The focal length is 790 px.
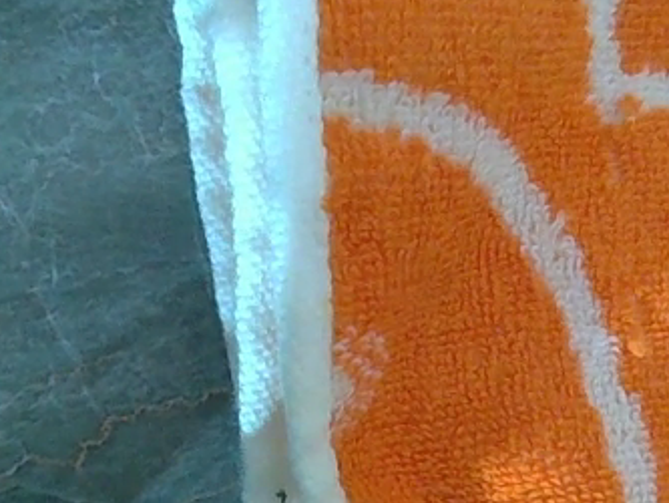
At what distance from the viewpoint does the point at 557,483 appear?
0.10 metres

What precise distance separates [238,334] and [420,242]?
2.6cm

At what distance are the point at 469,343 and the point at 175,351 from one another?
0.04 meters

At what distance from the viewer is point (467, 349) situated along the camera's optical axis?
102mm

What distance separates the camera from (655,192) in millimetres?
112

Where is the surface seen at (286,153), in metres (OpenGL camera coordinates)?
(-0.006, 0.012, -0.097)

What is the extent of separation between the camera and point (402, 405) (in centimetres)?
9.9

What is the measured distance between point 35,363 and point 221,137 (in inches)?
1.51

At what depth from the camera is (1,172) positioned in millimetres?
104

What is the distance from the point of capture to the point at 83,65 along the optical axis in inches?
4.21

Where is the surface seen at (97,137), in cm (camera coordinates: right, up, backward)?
(-3.1, 1.5, -10.7)

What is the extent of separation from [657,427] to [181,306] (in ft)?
0.22

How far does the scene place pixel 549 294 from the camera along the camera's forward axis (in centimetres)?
10.6

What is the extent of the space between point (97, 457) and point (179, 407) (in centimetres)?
1.3

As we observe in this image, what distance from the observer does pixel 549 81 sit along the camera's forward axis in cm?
10.9

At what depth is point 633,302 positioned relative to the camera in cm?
10.9

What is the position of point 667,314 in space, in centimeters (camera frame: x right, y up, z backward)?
(4.8, -0.9, -11.1)
